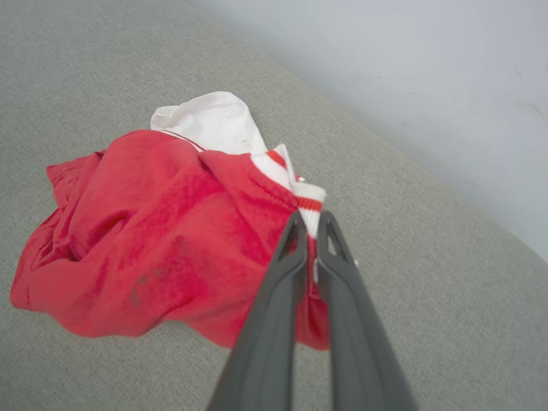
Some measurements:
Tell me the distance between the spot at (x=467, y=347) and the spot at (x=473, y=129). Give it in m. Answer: That's roughly 0.358 m.
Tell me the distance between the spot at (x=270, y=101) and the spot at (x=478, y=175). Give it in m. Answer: That's roughly 0.412 m.
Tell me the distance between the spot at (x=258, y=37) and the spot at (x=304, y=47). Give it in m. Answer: That's roughly 0.137 m.
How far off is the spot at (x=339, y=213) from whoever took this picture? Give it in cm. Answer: That's 31.6 cm.
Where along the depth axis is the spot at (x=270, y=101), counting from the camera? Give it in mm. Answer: I'd estimate 392 mm.
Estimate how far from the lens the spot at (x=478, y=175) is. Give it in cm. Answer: It's roughly 48.3 cm from the lens.
